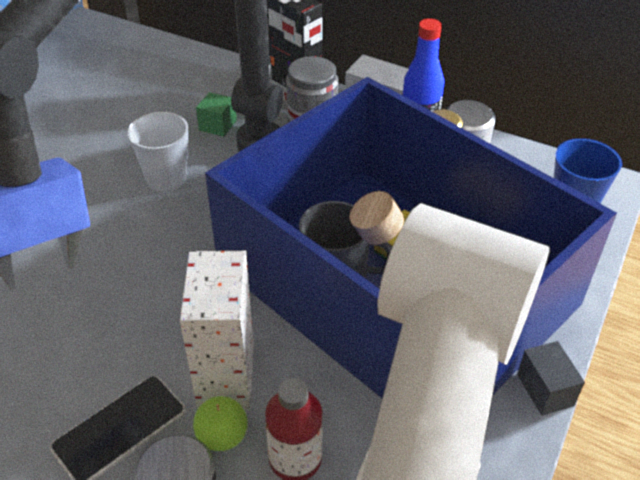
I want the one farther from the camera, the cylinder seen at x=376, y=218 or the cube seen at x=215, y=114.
cube
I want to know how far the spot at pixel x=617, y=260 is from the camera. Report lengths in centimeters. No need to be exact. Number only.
110
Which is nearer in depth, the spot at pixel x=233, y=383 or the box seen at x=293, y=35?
spot at pixel x=233, y=383
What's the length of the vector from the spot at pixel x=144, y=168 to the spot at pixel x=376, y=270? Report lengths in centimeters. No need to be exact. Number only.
39
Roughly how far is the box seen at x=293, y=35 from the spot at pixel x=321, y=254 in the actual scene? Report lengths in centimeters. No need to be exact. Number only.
51
